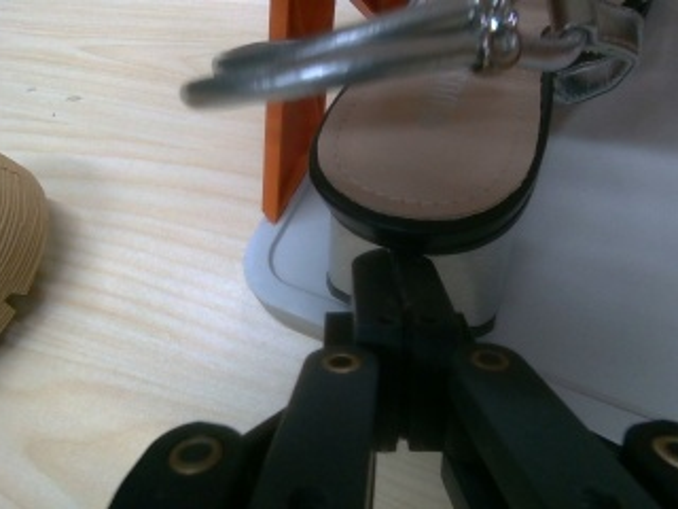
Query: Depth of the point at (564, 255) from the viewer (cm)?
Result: roughly 14.3cm
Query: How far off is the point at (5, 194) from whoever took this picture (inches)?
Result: roughly 6.7in
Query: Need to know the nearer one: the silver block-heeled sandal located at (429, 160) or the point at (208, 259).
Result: the silver block-heeled sandal located at (429, 160)
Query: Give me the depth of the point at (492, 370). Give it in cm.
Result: roughly 6.9cm
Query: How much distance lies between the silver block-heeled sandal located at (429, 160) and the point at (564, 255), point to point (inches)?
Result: roughly 2.9in
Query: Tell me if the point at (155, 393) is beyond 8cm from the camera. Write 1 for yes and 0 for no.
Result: 1
